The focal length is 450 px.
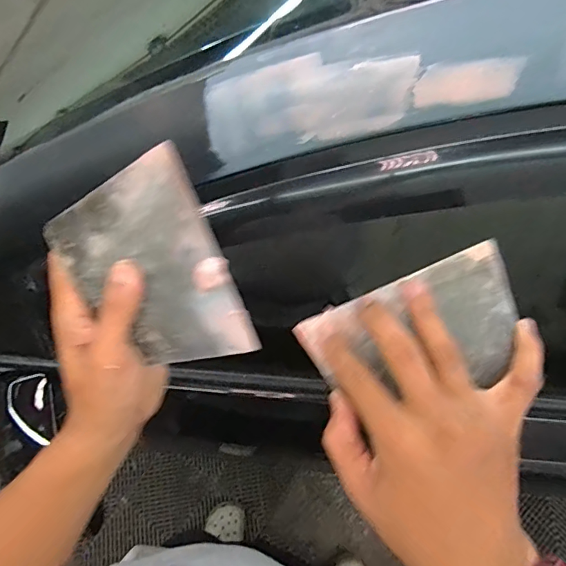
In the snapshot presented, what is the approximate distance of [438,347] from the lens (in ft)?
0.928

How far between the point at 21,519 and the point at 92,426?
0.324 ft

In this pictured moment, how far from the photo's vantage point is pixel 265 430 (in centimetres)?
148.8

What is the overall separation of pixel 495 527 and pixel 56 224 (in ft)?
1.066

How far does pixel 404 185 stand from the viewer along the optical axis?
1.222 feet

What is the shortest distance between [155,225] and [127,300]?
0.175ft

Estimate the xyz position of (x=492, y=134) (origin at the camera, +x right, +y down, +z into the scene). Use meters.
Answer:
(0.154, -0.109, 0.331)

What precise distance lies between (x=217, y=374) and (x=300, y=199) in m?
0.354

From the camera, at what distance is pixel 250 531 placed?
1381 mm

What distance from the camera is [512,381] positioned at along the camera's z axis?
281mm

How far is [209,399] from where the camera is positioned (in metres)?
1.470

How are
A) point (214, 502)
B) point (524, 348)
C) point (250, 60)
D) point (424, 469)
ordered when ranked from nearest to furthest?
point (424, 469), point (524, 348), point (250, 60), point (214, 502)

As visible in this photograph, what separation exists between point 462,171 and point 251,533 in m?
1.348

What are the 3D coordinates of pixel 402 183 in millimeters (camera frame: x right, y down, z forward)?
(98, -82, 371)

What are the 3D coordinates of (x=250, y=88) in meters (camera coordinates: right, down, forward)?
(-0.025, -0.149, 0.341)

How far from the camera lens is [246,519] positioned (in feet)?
4.579

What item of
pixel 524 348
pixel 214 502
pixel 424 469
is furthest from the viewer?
pixel 214 502

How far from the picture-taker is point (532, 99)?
31.1 centimetres

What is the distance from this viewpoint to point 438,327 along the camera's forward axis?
0.289 meters

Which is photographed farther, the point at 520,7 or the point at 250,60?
the point at 250,60

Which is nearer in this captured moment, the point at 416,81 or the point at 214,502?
the point at 416,81

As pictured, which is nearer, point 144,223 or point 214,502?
point 144,223

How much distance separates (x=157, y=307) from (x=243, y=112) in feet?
0.535
